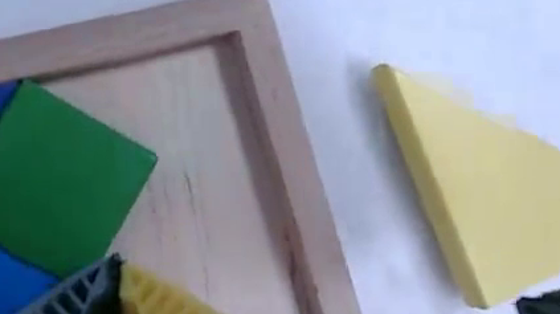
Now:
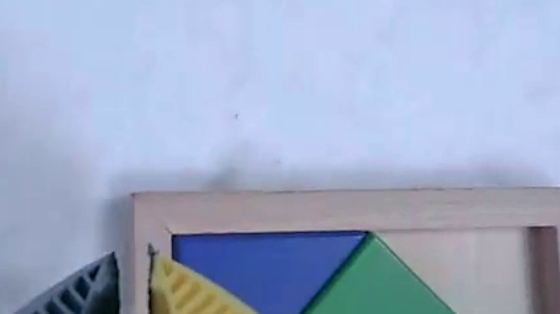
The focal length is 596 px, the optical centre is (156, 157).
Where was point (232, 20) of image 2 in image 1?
out of view
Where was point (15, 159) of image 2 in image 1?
out of view
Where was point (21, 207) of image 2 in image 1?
out of view
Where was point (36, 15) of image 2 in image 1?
out of view
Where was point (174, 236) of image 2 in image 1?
out of view
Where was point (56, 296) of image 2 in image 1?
on the gripper
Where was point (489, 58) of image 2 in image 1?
out of view
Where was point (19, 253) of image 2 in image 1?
out of view
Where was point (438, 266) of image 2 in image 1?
[128, 103]
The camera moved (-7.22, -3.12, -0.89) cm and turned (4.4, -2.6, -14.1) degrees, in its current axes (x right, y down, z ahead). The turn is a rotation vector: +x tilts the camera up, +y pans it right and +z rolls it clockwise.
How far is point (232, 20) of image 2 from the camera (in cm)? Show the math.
Match in image 1: out of view, so can't triangulate
Estimated depth ≈ 15.4 cm
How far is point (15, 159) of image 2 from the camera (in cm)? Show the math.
Match in image 1: out of view, so can't triangulate
Estimated depth ≈ 14.2 cm
